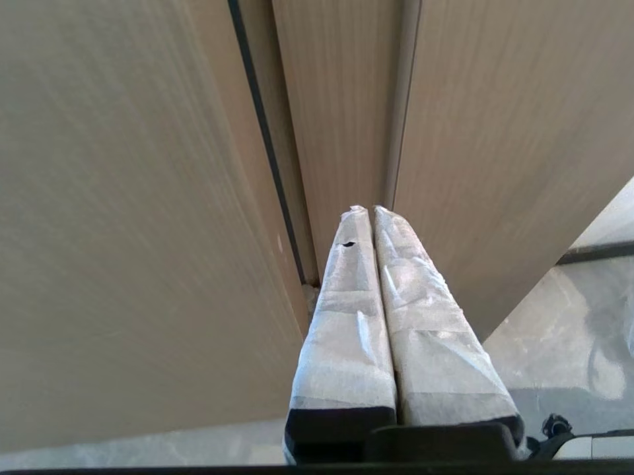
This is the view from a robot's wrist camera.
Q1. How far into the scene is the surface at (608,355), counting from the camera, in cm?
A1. Maybe 72.6 cm.

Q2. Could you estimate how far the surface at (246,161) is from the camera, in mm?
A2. Approximately 190 mm.

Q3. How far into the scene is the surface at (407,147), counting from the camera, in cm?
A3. 24.7 cm from the camera.

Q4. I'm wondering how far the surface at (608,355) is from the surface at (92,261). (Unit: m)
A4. 0.829 m or so.

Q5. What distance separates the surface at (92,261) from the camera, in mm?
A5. Maybe 228 mm.

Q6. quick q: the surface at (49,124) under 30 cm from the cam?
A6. Yes.

